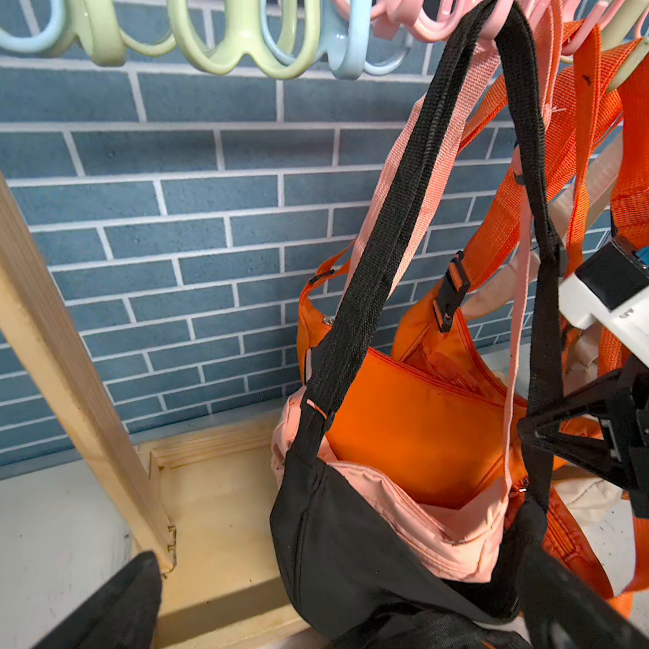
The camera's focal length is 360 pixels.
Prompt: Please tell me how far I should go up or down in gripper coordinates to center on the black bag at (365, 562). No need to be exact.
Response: Move 20 cm down.

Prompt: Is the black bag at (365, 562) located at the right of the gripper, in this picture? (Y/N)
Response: Y.

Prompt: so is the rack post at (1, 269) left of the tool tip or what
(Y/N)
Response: Y.

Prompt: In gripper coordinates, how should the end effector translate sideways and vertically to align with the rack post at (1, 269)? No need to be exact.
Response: Go 17 cm left and 4 cm up.

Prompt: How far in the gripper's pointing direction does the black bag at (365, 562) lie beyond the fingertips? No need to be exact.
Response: I'd say 13 cm.

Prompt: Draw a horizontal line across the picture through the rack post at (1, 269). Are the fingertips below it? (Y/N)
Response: Y.

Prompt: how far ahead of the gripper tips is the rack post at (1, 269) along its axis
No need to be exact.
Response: Close to 11 cm.

